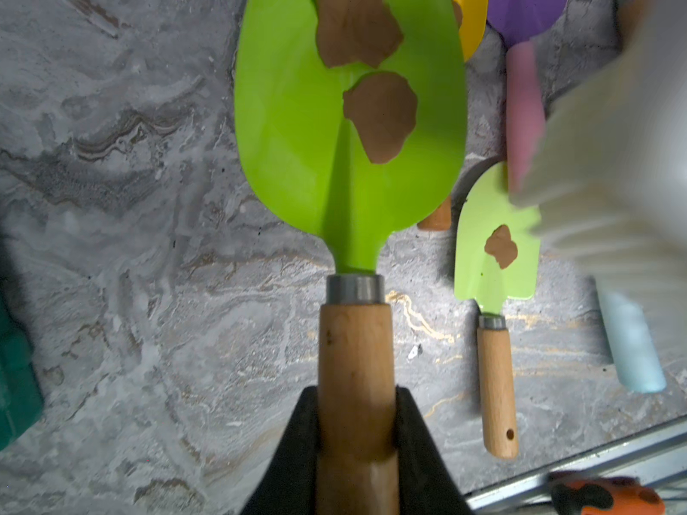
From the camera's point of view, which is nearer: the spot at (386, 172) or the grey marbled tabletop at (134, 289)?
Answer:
the spot at (386, 172)
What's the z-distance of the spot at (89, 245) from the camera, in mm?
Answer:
about 222 millimeters
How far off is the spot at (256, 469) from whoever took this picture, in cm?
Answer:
about 24.0 centimeters
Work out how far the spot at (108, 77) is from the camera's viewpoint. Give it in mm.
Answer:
about 207 millimeters
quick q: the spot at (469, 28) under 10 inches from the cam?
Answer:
yes
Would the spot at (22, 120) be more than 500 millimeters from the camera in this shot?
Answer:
no
